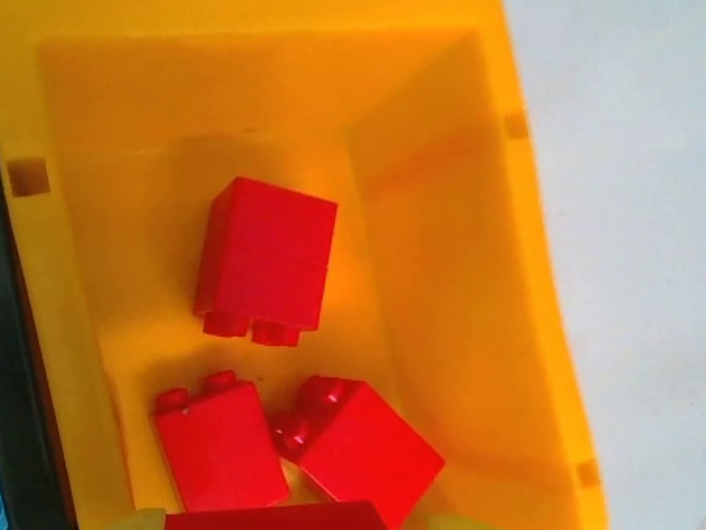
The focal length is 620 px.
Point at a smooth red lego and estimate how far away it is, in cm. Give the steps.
Position in the image: (214, 434)
Edge pixels: (169, 464), (268, 431)
Size in the image = √((268 − 169)² + (464 − 431)²) = 104 px
Real size ≈ 3.0 cm
Depth = focal length × real size ÷ size in the image = 620 × 3.0 ÷ 104 = 17.9 cm
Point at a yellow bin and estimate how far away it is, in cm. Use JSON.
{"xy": [373, 102], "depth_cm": 18.7}
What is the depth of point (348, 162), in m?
0.214
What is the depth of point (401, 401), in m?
0.217
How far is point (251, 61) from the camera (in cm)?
14.8
